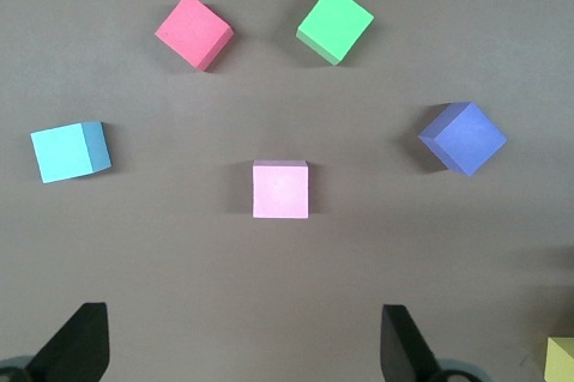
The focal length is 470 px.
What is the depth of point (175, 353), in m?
0.613
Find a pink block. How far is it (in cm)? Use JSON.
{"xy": [193, 30], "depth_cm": 51.0}
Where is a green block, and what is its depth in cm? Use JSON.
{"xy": [334, 24], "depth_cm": 50.5}
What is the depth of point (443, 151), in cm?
52.7
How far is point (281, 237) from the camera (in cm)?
59.5
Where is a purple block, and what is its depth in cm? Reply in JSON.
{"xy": [463, 135], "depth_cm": 52.0}
